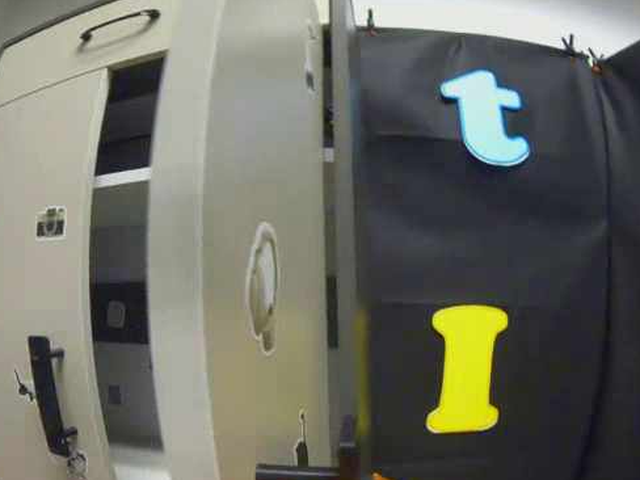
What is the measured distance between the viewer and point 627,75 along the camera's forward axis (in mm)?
709

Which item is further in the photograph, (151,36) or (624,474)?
(624,474)

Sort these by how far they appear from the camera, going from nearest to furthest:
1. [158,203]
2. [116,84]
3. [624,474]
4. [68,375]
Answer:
[158,203], [68,375], [116,84], [624,474]

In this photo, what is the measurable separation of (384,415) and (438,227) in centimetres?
37.5

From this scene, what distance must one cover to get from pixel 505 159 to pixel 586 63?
15.67 inches

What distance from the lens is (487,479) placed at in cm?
62.3

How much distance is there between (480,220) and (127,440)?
0.78 m

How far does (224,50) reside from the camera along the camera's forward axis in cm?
10.9

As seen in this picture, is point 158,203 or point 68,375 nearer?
point 158,203

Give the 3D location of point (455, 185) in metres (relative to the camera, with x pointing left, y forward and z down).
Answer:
(-0.235, 0.703, -0.112)

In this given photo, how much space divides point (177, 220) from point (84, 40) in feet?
1.61

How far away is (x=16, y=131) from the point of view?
39.2cm

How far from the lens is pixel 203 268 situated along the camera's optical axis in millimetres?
94

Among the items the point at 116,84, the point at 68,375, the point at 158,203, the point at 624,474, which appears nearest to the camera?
the point at 158,203

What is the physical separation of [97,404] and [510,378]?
0.65 m

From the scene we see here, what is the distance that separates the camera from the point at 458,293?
675 millimetres

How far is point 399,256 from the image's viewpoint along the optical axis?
2.247ft

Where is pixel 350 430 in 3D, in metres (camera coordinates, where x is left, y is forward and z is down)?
(-0.008, 0.102, 0.058)

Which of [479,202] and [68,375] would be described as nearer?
[68,375]

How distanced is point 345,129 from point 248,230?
0.155ft

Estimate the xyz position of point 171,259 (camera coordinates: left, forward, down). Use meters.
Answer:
(0.035, 0.093, 0.004)

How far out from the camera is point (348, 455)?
99 mm

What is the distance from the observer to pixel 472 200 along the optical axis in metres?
0.70
